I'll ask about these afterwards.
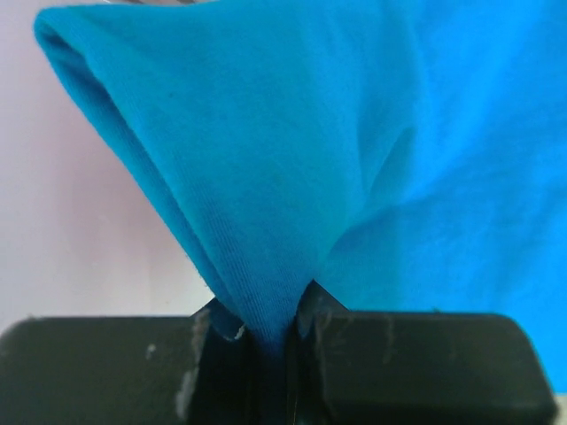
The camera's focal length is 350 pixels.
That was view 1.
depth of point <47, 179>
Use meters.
~0.183 meters
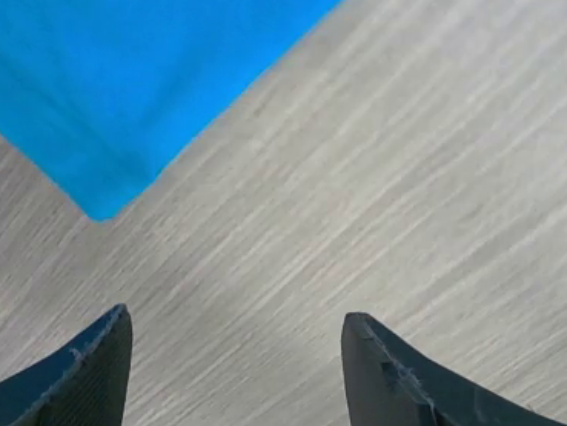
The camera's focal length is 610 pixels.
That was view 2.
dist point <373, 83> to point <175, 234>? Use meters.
~0.096 meters
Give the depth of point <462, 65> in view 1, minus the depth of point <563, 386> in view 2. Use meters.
-0.102 meters
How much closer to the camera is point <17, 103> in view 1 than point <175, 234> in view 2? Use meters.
0.074 meters
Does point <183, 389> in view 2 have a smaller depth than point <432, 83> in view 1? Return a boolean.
false
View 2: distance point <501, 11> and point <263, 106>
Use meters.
~0.083 meters
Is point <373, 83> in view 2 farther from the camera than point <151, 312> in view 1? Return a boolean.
false
